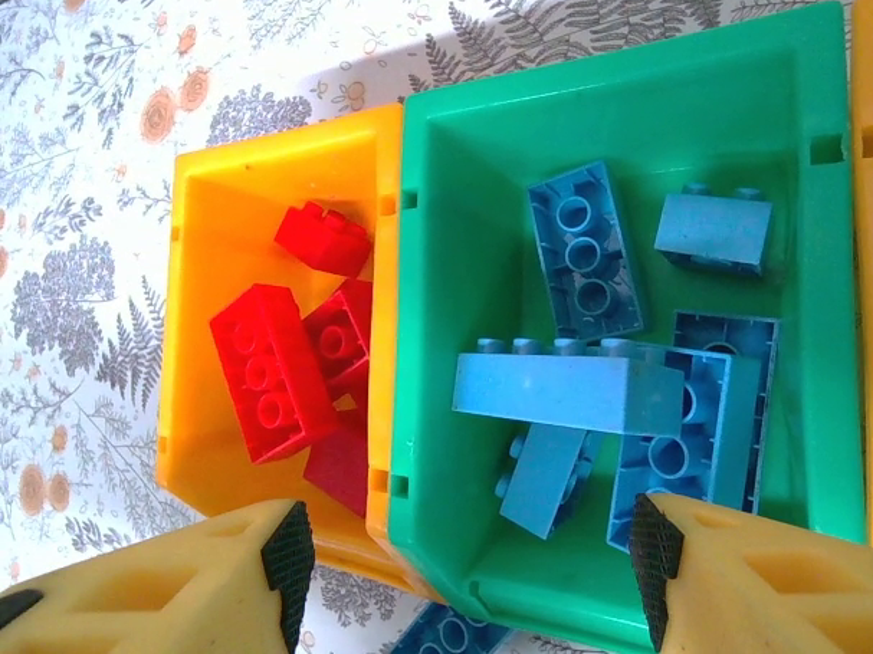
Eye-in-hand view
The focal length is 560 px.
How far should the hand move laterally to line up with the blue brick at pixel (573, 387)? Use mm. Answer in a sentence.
The TCP must translate sideways to align with the blue brick at pixel (573, 387), by 28 mm to the right.
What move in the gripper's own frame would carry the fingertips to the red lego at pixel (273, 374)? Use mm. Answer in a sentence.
Using the gripper's own axes, the move from the fingertips to the red lego at pixel (273, 374) is 73 mm to the left, 42 mm down and 115 mm forward.
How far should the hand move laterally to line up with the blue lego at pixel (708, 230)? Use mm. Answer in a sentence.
The TCP must translate sideways to align with the blue lego at pixel (708, 230), by 76 mm to the right.
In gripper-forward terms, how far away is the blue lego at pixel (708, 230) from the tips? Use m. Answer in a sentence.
Along the gripper's pointing direction, the blue lego at pixel (708, 230) lies ahead of the fingertips by 0.099 m.
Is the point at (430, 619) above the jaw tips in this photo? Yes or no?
No.
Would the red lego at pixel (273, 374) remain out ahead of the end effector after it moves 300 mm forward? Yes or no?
No
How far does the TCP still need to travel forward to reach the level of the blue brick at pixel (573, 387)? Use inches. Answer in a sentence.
The forward distance from the fingertips along the approach axis to the blue brick at pixel (573, 387) is 2.3 in.
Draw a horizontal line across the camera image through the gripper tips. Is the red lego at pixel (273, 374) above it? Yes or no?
Yes.
